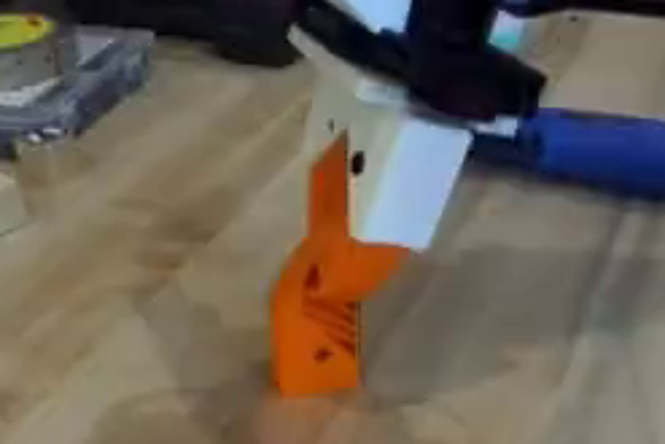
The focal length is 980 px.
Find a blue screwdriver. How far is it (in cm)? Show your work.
Pixel: (636, 157)
Edge pixels: (606, 191), (618, 117)
Span in the image = √((618 - 606)² + (191 - 117)²) = 75 px
Physical span ≈ 4.5 cm
Depth = focal length · physical span / span in the image = 980 · 4.5 / 75 = 58.8 cm
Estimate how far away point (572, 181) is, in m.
0.636
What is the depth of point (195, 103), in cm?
76.8
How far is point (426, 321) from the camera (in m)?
0.516
